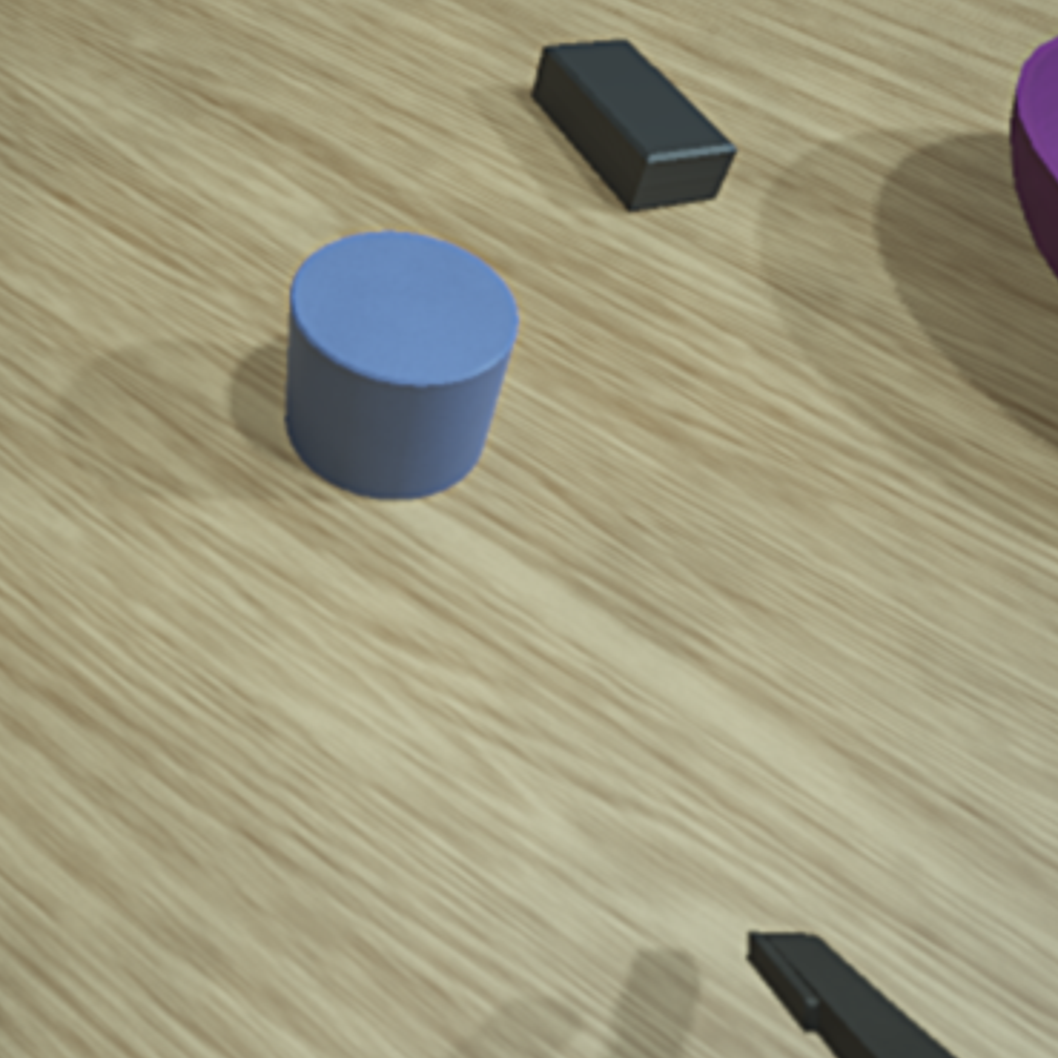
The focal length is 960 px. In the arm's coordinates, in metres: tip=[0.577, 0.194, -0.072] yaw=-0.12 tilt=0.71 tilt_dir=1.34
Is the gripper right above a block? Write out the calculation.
Block: pixel (632, 124)
Where the gripper would land if lowered vertically: (355, 975)
Gap right in the picture ~ 0.068 m
Gap up in the picture ~ 0.201 m
Picture right, in the arm's axes = (cos(yaw), sin(yaw)) = (cos(-0.12), sin(-0.12)) = (0.993, -0.120)
Picture up, in the arm's axes = (-sin(yaw), cos(yaw)) = (0.120, 0.993)
Move = gap right * picture right + gap up * picture up = 0.068 * (0.993, -0.120) + 0.201 * (0.120, 0.993) = (0.092, 0.191) m
New position = tip + move = (0.577, 0.194) + (0.092, 0.191) = (0.669, 0.385) m
Length of the move = sqrt(0.092**2 + 0.191**2) = 0.212 m
Lined up (within 0.02 m)? 0.212 >= 0.02, so no
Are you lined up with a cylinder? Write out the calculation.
Cylinder: pixel (394, 362)
Where the gripper would land if lowered vertically: (355, 975)
Gap right in the picture ~ 0.003 m
Gap up in the picture ~ 0.089 m
Picture right, in the arm's axes = (cos(yaw), sin(yaw)) = (cos(-0.12), sin(-0.12)) = (0.993, -0.120)
Picture up, in the arm's axes = (-sin(yaw), cos(yaw)) = (0.120, 0.993)
Move = gap right * picture right + gap up * picture up = 0.003 * (0.993, -0.120) + 0.089 * (0.120, 0.993) = (0.014, 0.088) m
New position = tip + move = (0.577, 0.194) + (0.014, 0.088) = (0.591, 0.282) m
Length of the move = sqrt(0.014**2 + 0.088**2) = 0.089 m
Lined up (within 0.02 m)? 0.089 >= 0.02, so no
